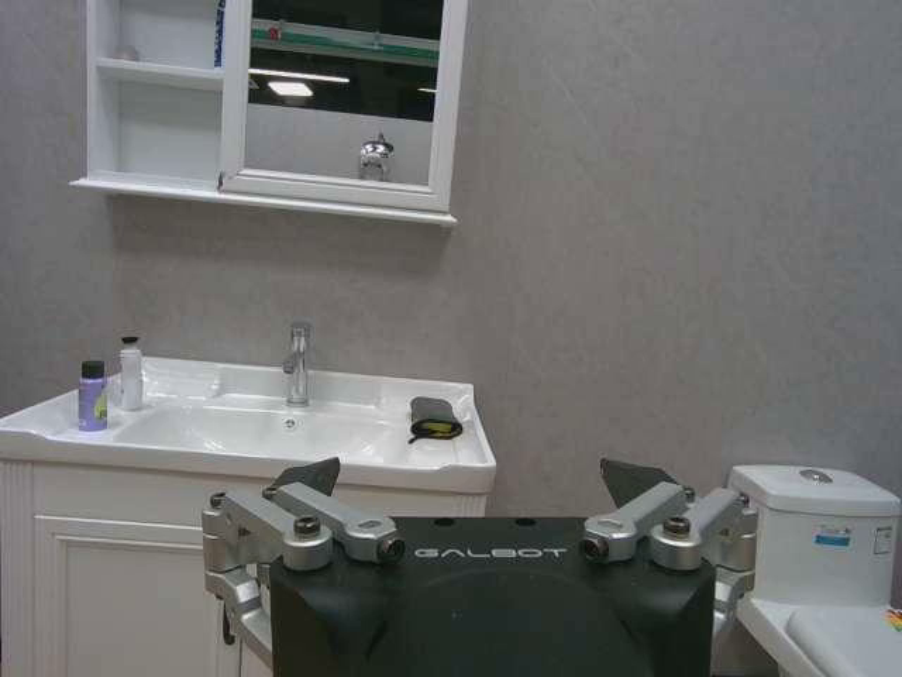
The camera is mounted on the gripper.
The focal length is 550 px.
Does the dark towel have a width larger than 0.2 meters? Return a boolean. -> False
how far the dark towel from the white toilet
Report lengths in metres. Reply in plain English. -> Close to 0.881 meters.
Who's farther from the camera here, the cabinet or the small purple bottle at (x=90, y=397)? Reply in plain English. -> The more distant is the cabinet.
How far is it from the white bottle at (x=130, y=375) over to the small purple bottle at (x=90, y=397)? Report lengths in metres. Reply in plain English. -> Looks like 0.125 meters.
